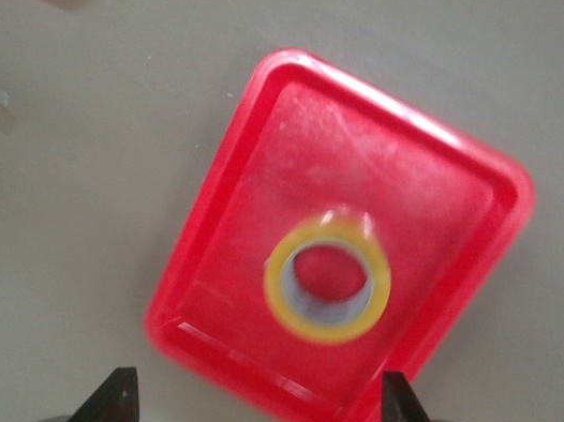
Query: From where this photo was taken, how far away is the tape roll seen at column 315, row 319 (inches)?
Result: approx. 16.1 in
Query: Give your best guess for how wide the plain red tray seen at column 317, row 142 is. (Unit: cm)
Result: approx. 26.1 cm
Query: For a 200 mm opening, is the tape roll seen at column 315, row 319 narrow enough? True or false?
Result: true
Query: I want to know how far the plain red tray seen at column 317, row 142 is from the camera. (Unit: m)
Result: approx. 0.389 m
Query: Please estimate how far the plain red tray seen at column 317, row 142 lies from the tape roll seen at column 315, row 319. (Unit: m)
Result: approx. 0.171 m
